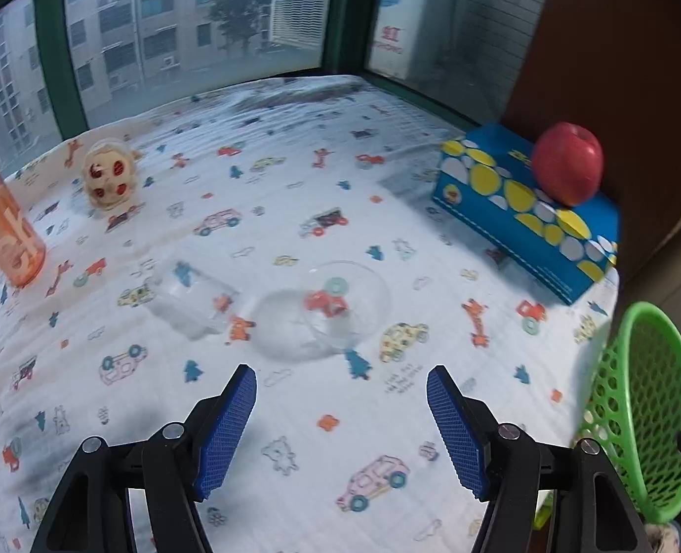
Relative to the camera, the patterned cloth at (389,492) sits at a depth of 16.9 centimeters.
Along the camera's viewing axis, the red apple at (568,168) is 21.3 centimeters out.
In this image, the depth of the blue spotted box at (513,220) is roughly 28.1 centimeters.
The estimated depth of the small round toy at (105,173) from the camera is 26.7 centimeters.
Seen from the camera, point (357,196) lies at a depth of 35.0 centimeters.
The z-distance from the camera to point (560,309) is 27.2 centimeters.
